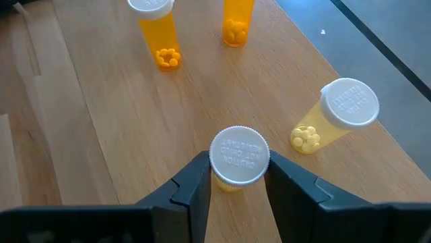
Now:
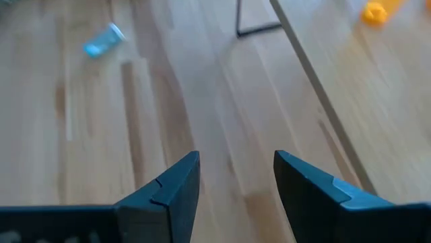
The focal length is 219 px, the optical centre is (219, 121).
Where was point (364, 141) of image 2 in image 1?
hidden
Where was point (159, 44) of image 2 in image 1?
[23, 95]
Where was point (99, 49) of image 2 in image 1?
out of view
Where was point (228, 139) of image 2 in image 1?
[100, 190]
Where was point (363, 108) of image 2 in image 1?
[143, 170]
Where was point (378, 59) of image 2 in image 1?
[167, 110]
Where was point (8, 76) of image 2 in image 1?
out of view
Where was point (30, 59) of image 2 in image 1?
out of view
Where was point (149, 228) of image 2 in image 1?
on the gripper
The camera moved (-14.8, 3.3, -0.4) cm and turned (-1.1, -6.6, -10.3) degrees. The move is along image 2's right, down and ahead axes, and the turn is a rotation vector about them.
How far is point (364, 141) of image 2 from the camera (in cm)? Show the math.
Match in image 1: hidden, so can't triangulate
Depth ≈ 15.2 cm
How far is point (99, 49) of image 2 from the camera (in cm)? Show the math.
Match in image 1: out of view, so can't triangulate
Depth ≈ 35.2 cm
